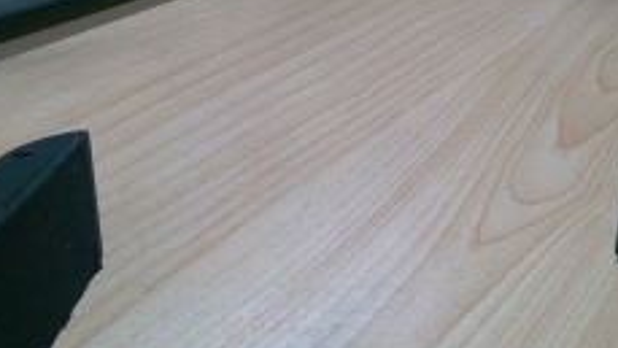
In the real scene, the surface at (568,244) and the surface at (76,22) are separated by 8.4 in, point to point.
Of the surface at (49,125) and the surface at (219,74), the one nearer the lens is the surface at (49,125).
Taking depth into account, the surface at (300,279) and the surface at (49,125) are 4.1 in apart.
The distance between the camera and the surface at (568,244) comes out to 7.8 in.
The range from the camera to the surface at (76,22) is 9.8 in.
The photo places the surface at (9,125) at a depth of 7.8 in.
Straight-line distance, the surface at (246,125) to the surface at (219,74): 1.3 in.
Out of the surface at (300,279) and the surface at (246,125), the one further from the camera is the surface at (246,125).
